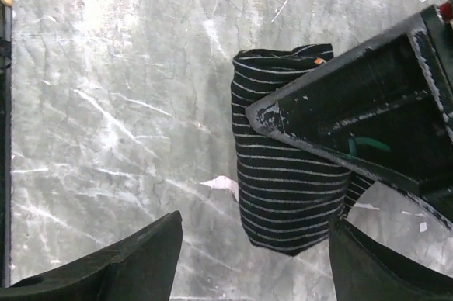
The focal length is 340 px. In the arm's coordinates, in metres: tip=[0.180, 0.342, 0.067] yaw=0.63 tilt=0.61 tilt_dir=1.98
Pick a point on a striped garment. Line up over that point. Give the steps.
Striped garment: pixel (297, 188)
Where the gripper would land: (248, 205)
Error right in the picture ≈ 0.022 m
Error up in the picture ≈ 0.010 m
Picture right, in the arm's axes = (cos(yaw), sin(yaw)) = (cos(0.63), sin(0.63)) = (0.808, 0.589)
Picture up, in the arm's axes = (-sin(yaw), cos(yaw)) = (-0.589, 0.808)
Move = error right × picture right + error up × picture up = 0.022 × (0.808, 0.589) + 0.010 × (-0.589, 0.808) = (0.012, 0.021) m
Target = tip + move = (0.180, 0.342) + (0.012, 0.021) = (0.192, 0.363) m
Length of the move = √(0.012² + 0.021²) = 0.024 m
Lined up before moving (within 0.02 m)? 0.024 ≥ 0.02, so no
